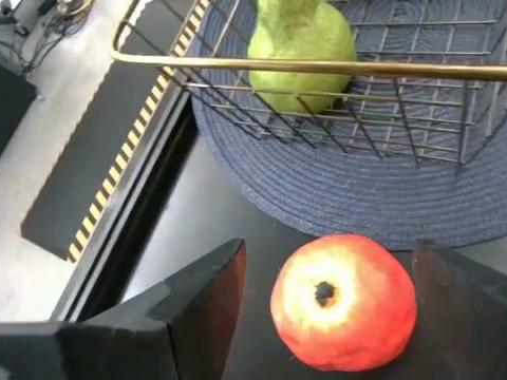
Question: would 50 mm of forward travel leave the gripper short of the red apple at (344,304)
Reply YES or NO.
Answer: NO

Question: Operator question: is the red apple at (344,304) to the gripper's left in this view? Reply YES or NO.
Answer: NO

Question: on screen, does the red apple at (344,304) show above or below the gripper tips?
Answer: below

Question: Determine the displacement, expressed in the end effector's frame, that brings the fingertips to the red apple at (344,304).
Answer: 10 mm to the right; 46 mm down; 33 mm forward

